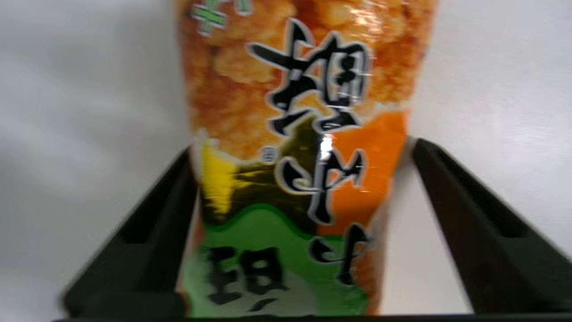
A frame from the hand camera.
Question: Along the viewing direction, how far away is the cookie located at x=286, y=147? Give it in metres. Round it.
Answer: about 0.08 m

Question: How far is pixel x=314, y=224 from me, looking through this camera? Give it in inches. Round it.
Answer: about 3 in

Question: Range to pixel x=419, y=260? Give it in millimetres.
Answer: about 138 mm

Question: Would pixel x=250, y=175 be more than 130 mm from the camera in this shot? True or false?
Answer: false

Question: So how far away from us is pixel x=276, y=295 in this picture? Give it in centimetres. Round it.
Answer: about 9 cm

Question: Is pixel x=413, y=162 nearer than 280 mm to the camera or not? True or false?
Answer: true

